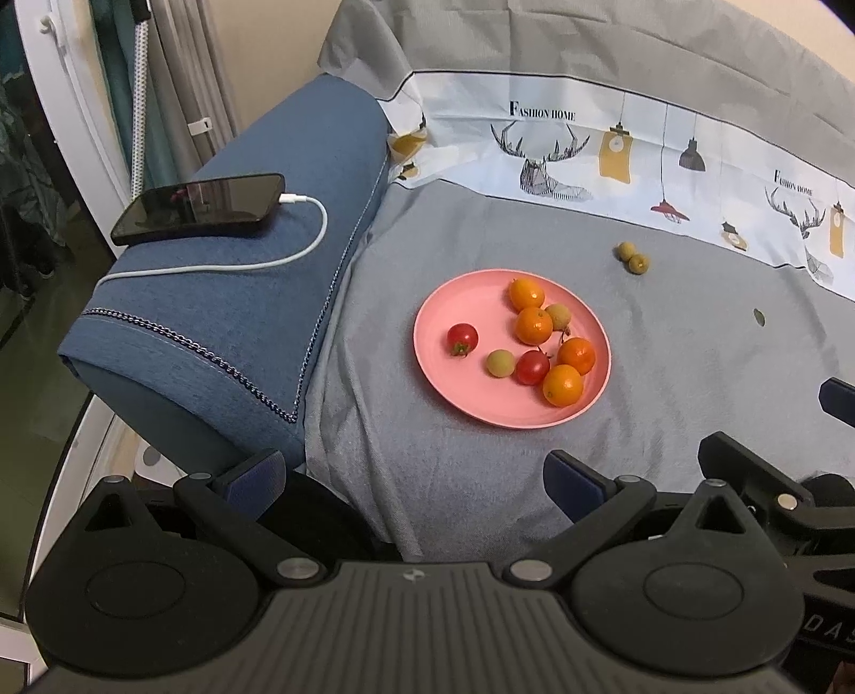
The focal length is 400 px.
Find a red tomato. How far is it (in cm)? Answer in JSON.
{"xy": [533, 367], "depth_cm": 35.2}
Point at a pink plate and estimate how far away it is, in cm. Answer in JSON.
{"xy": [476, 297], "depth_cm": 42.9}
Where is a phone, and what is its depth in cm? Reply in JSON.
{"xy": [235, 205], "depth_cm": 28.2}
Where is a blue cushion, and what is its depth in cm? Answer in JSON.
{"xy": [230, 345], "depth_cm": 24.7}
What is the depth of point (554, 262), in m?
0.480
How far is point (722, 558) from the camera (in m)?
0.050
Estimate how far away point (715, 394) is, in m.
0.348
